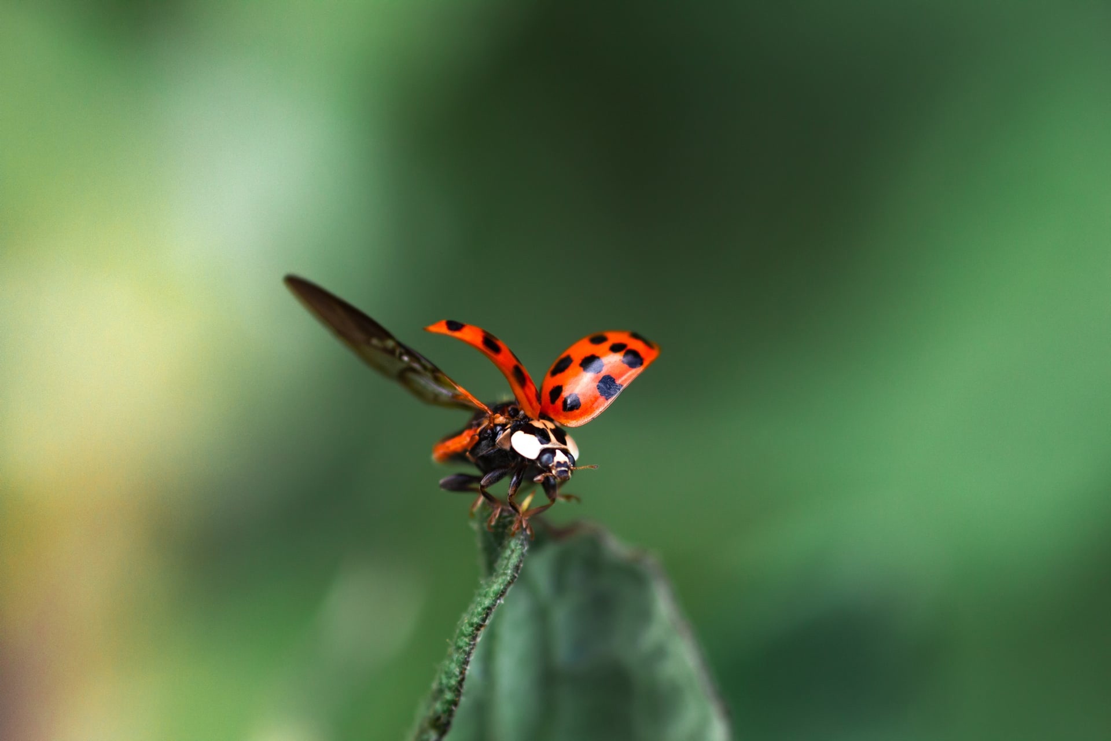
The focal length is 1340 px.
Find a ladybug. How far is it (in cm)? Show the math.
Location: (506, 422)
Edge pixels: (286, 282), (585, 422)
Span in the image = √((585 − 286)² + (422 − 282)²) = 330 px
Physical span ≈ 1.4 cm
Depth = focal length × physical span ÷ span in the image = 1340 × 1.4 ÷ 330 = 5.7 cm
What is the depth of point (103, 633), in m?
0.073
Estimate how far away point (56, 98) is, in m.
0.073
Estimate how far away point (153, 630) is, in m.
0.072
